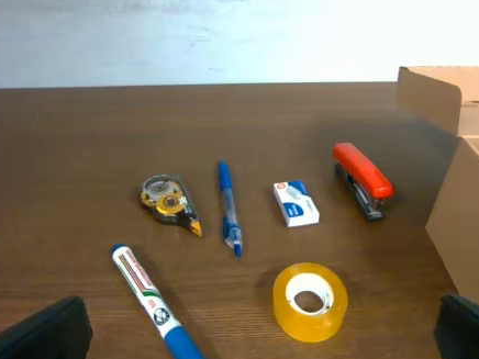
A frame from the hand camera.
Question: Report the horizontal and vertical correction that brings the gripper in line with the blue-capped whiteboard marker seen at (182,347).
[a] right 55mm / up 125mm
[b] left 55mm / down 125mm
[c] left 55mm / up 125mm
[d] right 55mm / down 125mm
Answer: [b] left 55mm / down 125mm

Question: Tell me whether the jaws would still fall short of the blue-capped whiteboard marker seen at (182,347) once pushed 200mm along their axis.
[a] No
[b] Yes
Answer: [a] No

